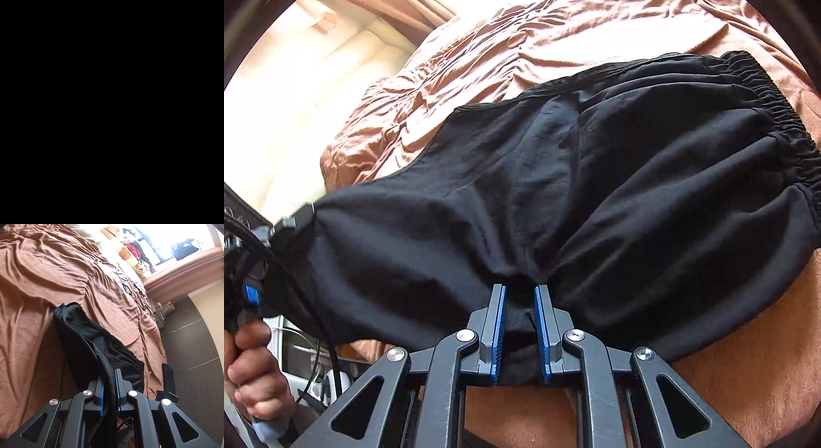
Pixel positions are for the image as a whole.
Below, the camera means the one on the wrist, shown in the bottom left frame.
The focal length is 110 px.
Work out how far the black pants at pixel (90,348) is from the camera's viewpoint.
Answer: roughly 124 millimetres
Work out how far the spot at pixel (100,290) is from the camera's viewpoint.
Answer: roughly 467 millimetres
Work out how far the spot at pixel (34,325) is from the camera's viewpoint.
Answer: roughly 186 millimetres
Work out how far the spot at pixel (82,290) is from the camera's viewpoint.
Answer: roughly 370 millimetres
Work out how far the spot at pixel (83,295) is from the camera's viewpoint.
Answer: roughly 356 millimetres
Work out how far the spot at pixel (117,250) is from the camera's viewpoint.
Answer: roughly 1200 millimetres
